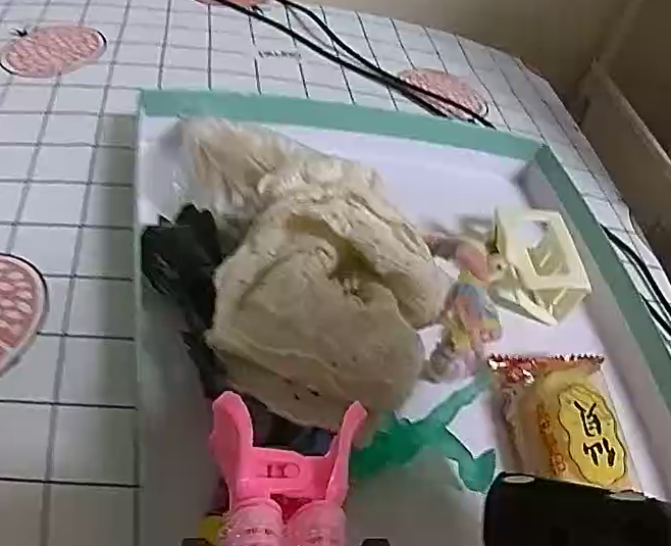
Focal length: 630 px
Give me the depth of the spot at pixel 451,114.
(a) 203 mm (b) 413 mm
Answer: b
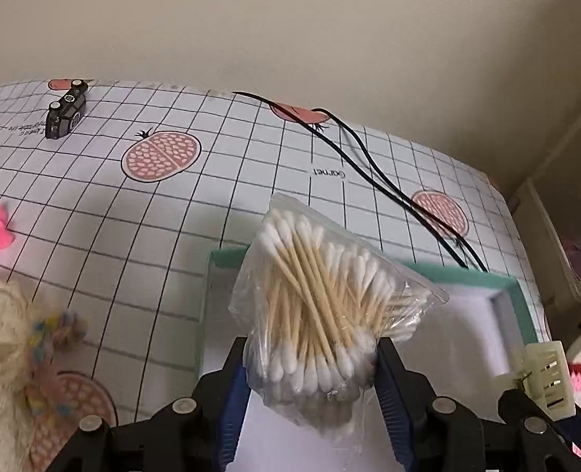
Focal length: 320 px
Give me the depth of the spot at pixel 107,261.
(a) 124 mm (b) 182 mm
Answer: b
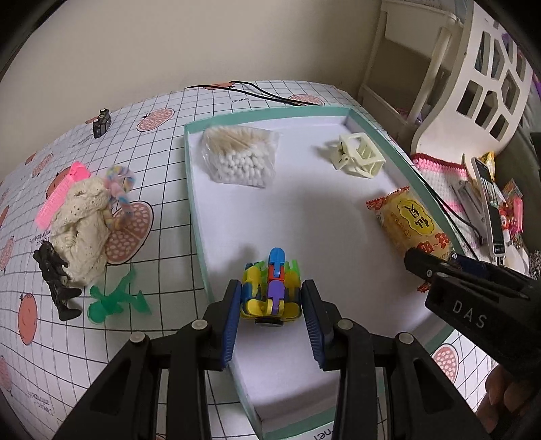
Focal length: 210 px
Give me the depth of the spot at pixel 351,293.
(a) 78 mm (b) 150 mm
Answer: b
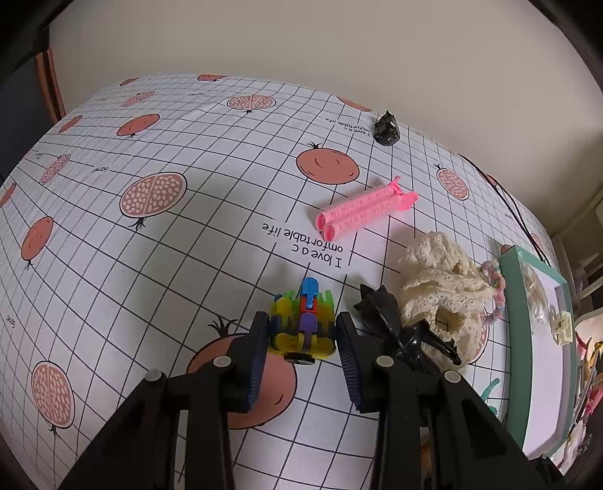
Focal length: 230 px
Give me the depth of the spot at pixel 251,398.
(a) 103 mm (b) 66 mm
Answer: b
